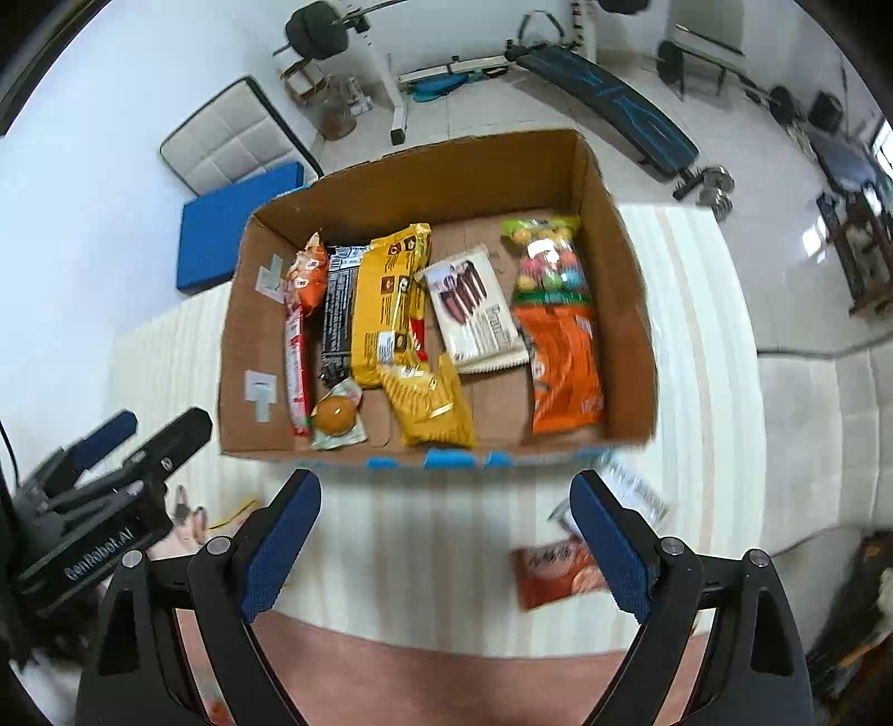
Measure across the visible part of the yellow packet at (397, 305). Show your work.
True size: about 6.6 cm
Edges: (354, 304), (424, 306)
Size in pixels = sqrt((424 - 354)^2 + (306 - 304)^2) = 70 px
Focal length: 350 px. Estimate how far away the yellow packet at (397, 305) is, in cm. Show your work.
Distance from the camera = focal length * true size / size in pixels = 350 * 6.6 / 70 = 33.0 cm
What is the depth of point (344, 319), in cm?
31.4
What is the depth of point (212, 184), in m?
0.76
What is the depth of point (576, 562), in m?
0.24
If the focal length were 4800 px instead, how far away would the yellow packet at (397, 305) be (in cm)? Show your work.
Distance from the camera = focal length * true size / size in pixels = 4800 * 6.6 / 70 = 452.6 cm
